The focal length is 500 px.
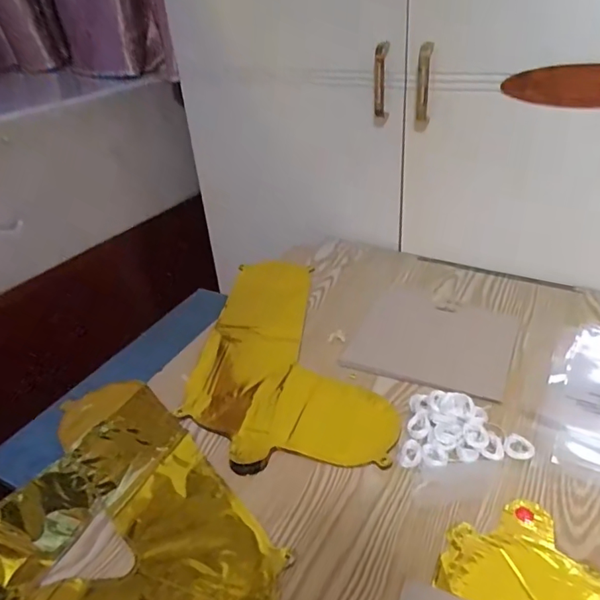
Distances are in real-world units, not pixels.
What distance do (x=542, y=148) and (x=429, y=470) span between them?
0.47 m

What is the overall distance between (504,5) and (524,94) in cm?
11.5

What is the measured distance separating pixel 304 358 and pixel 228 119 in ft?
2.26

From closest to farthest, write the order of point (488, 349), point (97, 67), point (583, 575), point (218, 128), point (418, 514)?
point (583, 575) < point (418, 514) < point (488, 349) < point (218, 128) < point (97, 67)

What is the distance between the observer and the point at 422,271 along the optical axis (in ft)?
2.60

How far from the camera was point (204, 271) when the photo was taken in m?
1.19

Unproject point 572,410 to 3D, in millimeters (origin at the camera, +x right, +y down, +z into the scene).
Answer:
(290, 117, 534)

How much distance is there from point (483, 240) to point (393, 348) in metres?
0.26

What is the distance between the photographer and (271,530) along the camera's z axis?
0.44 metres

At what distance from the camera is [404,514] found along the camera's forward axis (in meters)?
0.45

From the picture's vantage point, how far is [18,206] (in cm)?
99.6

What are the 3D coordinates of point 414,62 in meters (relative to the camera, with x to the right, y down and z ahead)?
(0.161, -0.334, 0.707)

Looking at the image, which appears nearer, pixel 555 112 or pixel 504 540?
pixel 504 540

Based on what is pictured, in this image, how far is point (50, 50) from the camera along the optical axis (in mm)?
1523

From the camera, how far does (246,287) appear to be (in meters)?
0.75

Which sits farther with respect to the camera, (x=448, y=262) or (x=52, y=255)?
(x=52, y=255)

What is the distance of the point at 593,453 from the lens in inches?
19.11

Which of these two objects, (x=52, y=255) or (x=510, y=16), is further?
(x=52, y=255)

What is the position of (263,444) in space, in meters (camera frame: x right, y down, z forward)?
(-0.038, 0.150, 0.521)

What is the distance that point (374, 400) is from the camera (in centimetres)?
56.7

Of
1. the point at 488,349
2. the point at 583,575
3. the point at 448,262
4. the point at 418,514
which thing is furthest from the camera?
the point at 448,262

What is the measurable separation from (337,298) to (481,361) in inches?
8.97

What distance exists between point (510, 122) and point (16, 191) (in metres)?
0.89
